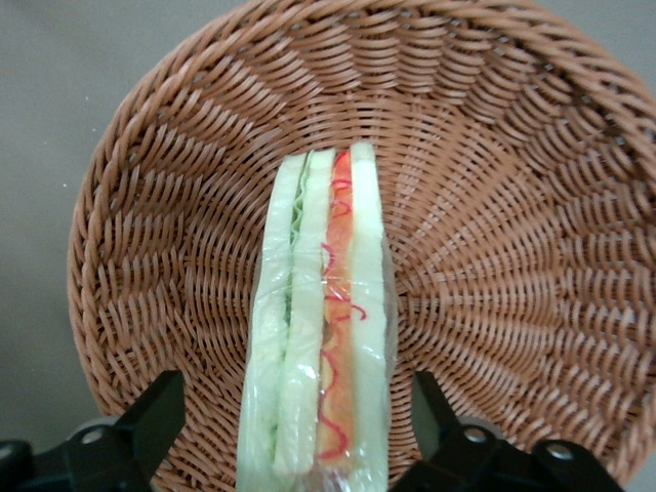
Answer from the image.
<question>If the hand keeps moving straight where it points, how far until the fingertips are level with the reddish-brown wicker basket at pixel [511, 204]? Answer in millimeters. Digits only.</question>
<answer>53</answer>
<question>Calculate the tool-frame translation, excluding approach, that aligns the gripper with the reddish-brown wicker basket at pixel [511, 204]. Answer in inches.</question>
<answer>right by 4.2, up by 2.7</answer>
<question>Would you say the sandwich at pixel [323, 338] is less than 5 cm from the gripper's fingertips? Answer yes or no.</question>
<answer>yes</answer>
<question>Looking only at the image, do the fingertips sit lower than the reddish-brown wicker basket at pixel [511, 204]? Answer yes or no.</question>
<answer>yes</answer>
